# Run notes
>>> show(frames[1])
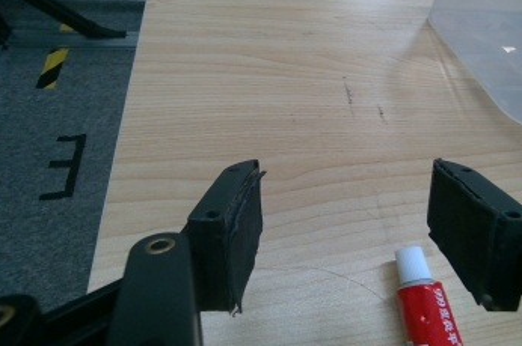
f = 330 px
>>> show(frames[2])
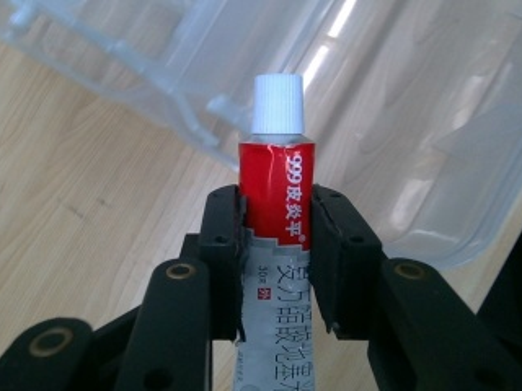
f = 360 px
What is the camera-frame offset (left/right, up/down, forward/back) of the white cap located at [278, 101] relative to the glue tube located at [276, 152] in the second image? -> 0.1 cm to the right, then 1.4 cm up, then 0.3 cm forward.
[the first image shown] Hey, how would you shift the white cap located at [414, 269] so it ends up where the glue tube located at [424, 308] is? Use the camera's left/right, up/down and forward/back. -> 0.1 cm to the right, then 1.3 cm down, then 1.2 cm back.
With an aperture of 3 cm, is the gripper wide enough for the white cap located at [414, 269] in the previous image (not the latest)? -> Yep.
